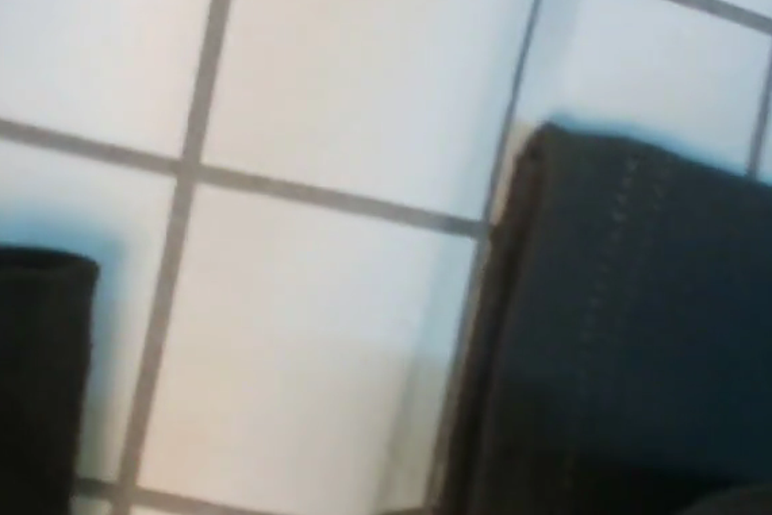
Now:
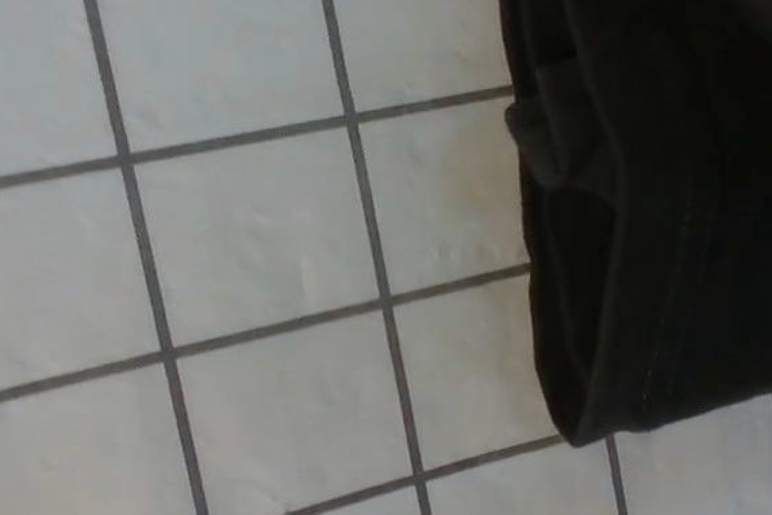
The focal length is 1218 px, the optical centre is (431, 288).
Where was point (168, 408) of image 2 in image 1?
out of view
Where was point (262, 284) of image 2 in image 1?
out of view
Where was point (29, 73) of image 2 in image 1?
out of view
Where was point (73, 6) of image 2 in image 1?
out of view
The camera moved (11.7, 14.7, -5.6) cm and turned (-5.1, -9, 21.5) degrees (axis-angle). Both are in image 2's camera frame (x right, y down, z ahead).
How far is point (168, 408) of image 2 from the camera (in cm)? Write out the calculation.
Match in image 1: out of view, so can't triangulate
Estimated depth ≈ 24.5 cm
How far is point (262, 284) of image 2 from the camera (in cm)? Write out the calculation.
Match in image 1: out of view, so can't triangulate
Estimated depth ≈ 25.1 cm
